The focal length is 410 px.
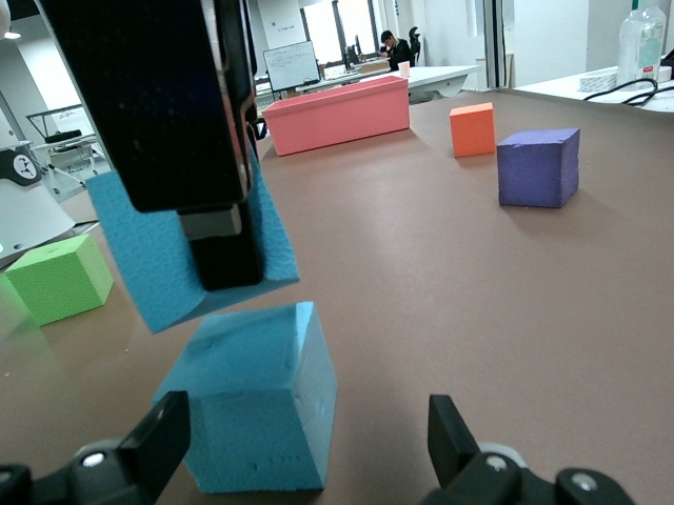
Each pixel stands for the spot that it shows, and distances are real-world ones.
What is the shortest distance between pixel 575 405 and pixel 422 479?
8.1 centimetres

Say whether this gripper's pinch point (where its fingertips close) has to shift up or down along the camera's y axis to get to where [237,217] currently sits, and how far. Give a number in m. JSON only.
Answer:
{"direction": "up", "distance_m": 0.072}

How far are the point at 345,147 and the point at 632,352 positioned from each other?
0.725 metres

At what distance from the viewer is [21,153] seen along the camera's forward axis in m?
0.612

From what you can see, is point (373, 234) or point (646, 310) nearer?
point (646, 310)

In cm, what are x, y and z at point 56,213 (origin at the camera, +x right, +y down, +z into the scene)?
(-46.3, -6.7, 66.0)

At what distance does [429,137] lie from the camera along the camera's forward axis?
2.569 feet

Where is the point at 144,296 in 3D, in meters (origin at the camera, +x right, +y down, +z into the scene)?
(-0.073, 0.016, 0.153)

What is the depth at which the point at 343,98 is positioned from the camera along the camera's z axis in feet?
2.848

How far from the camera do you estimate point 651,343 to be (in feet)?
0.701

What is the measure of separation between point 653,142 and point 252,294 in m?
0.555

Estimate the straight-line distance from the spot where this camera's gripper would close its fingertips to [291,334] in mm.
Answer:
33

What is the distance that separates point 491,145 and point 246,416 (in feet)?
1.823

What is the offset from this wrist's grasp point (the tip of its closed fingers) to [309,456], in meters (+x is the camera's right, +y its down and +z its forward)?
(-0.002, 0.024, 0.004)

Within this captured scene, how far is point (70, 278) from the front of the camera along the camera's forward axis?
14.91 inches

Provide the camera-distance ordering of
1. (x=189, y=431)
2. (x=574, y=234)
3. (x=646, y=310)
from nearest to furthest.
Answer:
(x=189, y=431)
(x=646, y=310)
(x=574, y=234)

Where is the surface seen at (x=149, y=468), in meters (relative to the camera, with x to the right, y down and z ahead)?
(-0.056, 0.063, 0.118)

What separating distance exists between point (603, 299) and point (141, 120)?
270mm

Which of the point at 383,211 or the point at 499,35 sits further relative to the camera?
the point at 499,35

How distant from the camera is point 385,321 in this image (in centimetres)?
28.1

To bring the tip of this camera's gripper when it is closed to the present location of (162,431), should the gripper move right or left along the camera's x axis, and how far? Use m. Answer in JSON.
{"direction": "left", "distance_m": 0.045}

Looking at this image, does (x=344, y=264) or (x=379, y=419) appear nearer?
(x=379, y=419)

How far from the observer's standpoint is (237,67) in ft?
0.433

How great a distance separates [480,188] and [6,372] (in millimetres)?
487

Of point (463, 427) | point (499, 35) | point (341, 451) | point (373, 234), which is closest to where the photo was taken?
point (463, 427)

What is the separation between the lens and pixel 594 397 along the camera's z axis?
0.627 feet

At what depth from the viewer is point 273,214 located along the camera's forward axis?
16.2 cm
